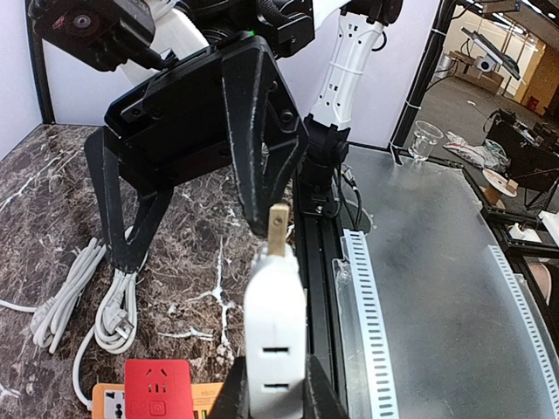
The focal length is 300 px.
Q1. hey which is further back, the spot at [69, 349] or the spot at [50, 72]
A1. The spot at [50, 72]

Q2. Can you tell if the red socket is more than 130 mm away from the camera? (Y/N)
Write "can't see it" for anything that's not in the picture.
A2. Y

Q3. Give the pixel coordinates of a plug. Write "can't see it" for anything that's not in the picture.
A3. [275, 323]

